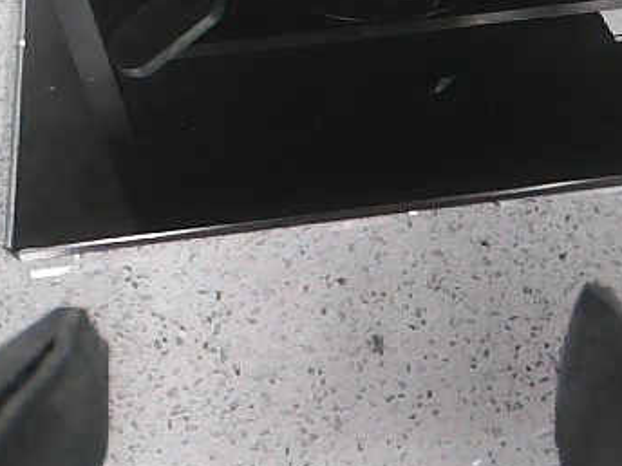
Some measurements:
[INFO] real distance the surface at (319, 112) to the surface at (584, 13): 10.8 centimetres
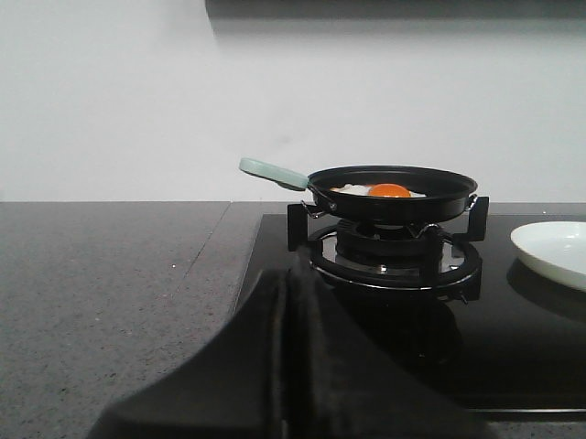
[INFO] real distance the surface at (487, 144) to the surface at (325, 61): 29.5 centimetres
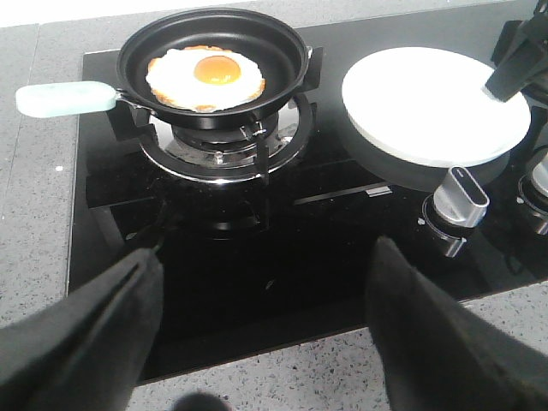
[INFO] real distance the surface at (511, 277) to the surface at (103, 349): 32.3 centimetres
